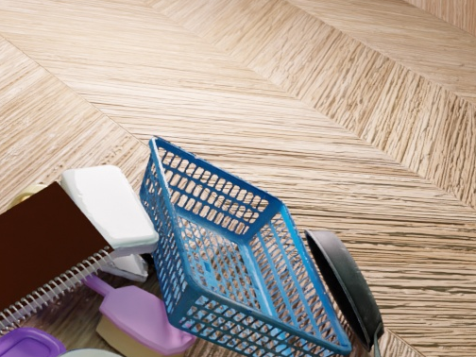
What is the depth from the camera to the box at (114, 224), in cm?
118.8
